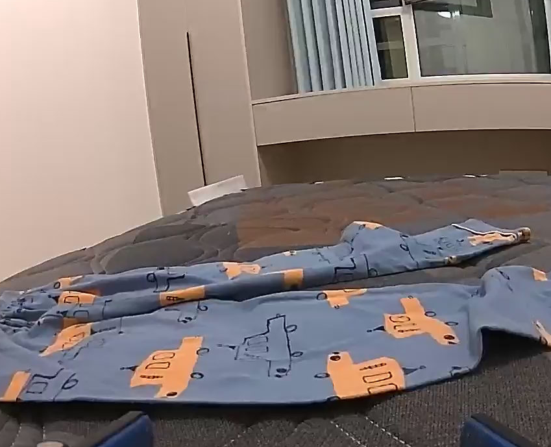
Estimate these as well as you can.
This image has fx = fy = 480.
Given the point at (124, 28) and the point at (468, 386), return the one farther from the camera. The point at (124, 28).
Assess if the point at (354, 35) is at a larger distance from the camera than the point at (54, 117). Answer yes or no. Yes.
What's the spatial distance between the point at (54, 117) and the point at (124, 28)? Around 0.62 meters.
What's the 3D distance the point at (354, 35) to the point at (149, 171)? Around 1.20 meters.
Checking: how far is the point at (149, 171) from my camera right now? Around 2.29 meters.
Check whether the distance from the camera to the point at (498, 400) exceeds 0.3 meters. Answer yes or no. No.
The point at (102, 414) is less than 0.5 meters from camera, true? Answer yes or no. Yes.
